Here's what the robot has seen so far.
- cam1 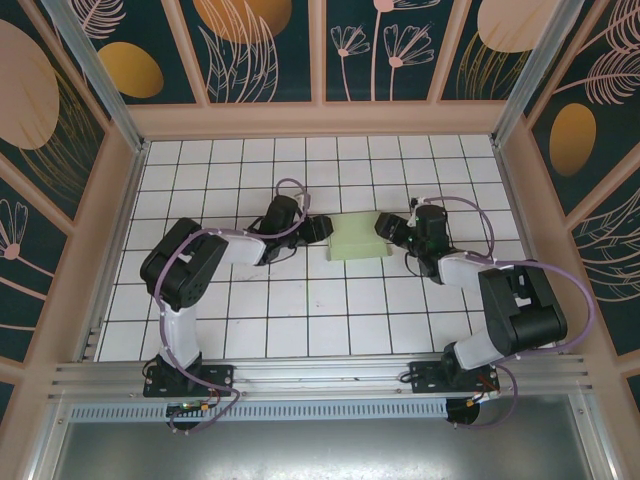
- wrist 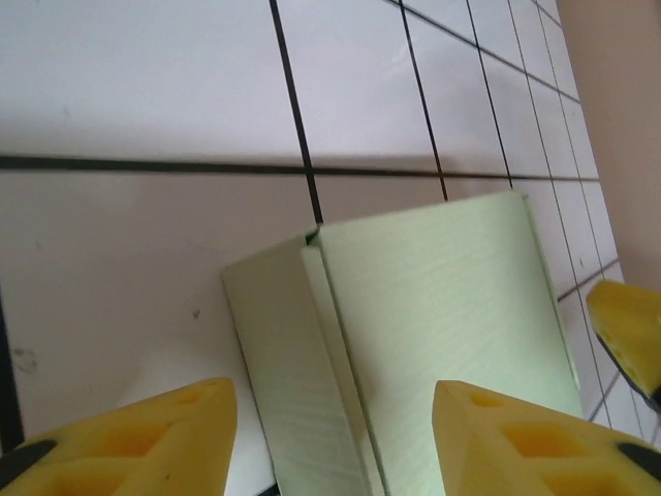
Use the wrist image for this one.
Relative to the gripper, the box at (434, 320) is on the right.
